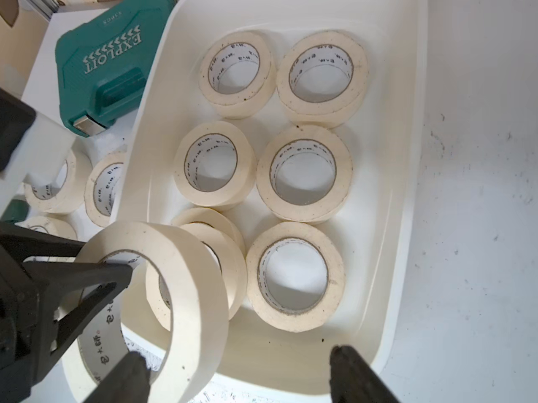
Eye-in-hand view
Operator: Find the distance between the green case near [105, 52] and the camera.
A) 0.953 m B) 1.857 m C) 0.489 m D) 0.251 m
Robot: C) 0.489 m
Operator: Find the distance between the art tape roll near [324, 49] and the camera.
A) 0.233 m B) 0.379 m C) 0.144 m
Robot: B) 0.379 m
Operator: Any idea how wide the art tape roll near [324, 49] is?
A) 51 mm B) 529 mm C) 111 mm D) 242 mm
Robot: C) 111 mm
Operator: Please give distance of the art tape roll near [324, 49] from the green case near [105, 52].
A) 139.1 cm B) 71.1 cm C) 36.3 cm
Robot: C) 36.3 cm
